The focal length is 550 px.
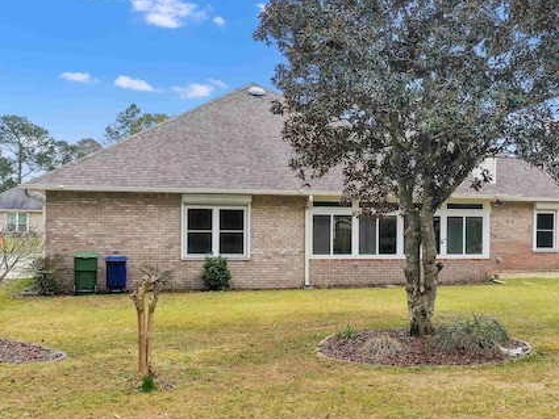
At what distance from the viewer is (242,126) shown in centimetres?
1722

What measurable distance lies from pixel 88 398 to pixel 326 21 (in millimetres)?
4942

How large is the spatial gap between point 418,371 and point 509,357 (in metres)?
1.39

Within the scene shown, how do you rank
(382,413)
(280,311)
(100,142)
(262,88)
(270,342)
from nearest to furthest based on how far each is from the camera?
(382,413) < (270,342) < (280,311) < (262,88) < (100,142)

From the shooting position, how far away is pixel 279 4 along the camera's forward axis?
731cm

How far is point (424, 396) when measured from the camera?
17.5ft

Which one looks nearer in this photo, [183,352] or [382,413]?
[382,413]

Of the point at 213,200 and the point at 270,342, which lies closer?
the point at 270,342

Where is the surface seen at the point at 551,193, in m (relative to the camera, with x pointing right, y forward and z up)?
(9.55, 18.60, 0.56)

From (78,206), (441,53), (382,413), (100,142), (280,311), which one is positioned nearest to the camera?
(382,413)

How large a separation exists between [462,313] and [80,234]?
9.40m

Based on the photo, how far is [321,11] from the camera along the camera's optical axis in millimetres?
6785

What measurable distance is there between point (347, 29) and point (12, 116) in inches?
2550

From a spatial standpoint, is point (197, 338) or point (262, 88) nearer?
point (197, 338)

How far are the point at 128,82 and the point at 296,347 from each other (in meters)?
45.7

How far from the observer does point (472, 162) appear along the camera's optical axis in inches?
292

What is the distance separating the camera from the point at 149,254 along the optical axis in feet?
47.4

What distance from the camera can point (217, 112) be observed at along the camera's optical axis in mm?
17565

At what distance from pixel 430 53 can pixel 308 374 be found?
4.12 metres

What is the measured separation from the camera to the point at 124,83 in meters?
48.5

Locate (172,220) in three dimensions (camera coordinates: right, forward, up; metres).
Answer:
(-2.75, 14.59, -0.28)

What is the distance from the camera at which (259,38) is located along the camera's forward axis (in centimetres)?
780

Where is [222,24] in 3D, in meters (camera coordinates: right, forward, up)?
(-2.36, 23.80, 7.85)
